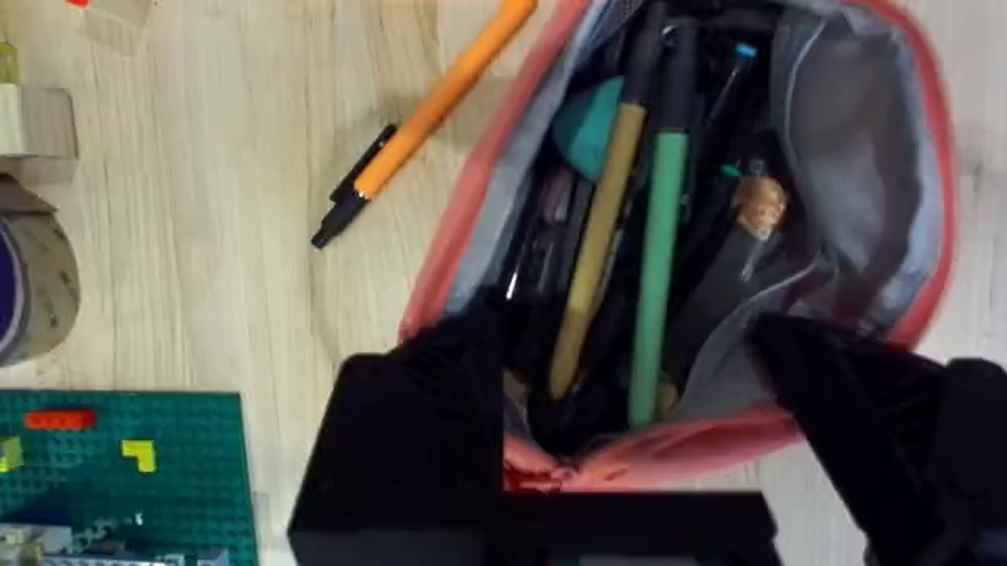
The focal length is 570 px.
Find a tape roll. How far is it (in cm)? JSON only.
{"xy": [32, 283], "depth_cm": 26.7}
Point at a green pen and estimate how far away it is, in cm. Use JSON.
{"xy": [660, 260], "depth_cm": 21.1}
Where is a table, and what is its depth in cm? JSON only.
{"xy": [205, 252], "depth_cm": 27.5}
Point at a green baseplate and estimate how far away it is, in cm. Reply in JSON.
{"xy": [118, 472], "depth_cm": 29.7}
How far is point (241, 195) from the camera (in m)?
0.268
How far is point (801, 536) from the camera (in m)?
0.253
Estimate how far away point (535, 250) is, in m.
0.220
